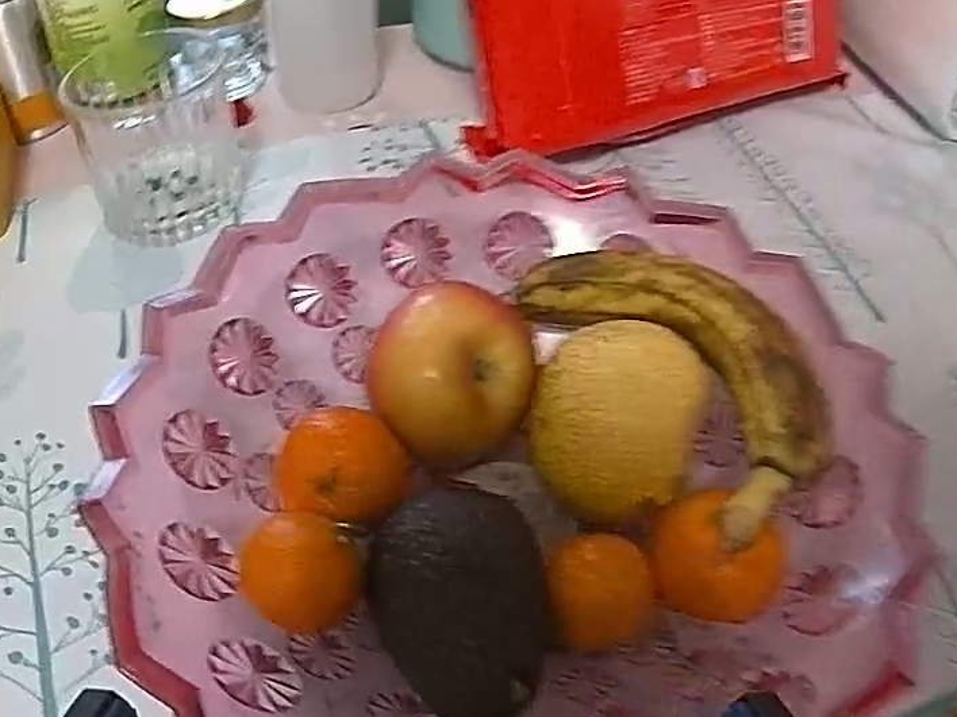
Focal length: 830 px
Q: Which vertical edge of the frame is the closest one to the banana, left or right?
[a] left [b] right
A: [b]
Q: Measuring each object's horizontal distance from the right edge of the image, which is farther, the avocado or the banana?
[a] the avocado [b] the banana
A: [a]
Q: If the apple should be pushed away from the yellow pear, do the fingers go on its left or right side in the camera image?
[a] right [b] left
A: [a]
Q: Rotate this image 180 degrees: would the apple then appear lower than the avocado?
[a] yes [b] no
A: [a]
